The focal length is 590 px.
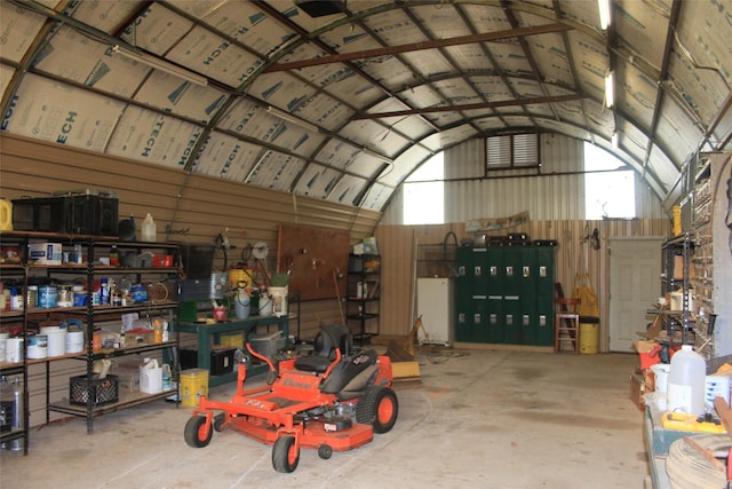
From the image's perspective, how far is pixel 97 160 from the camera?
19.9 feet

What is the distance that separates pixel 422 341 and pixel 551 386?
12.5 ft

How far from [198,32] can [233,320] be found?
135 inches

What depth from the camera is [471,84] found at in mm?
8898

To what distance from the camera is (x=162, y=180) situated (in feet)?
22.6

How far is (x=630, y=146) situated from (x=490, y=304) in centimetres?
373

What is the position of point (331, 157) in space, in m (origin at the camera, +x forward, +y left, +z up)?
(9.73, 0.58, 1.44)

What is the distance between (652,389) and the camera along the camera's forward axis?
17.8 feet

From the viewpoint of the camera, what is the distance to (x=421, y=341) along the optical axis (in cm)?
1114

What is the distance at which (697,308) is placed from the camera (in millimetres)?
4898

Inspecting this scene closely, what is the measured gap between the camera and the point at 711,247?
4.07m

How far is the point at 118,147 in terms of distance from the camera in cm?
632

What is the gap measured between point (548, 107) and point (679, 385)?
7635 mm

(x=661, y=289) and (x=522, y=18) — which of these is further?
(x=661, y=289)

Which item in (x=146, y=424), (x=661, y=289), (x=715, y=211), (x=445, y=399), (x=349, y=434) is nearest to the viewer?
(x=715, y=211)

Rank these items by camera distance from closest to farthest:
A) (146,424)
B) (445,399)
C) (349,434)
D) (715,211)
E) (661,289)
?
(715,211) → (349,434) → (146,424) → (445,399) → (661,289)

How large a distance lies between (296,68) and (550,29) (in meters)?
2.79

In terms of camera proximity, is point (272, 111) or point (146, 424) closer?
point (146, 424)

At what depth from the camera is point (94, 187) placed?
6105mm

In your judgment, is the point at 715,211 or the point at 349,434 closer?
the point at 715,211

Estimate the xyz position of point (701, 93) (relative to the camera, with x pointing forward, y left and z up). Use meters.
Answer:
(4.69, -2.68, 1.21)

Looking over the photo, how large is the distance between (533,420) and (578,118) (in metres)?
5.54

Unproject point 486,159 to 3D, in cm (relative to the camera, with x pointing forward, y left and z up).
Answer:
(1172, -241, 169)
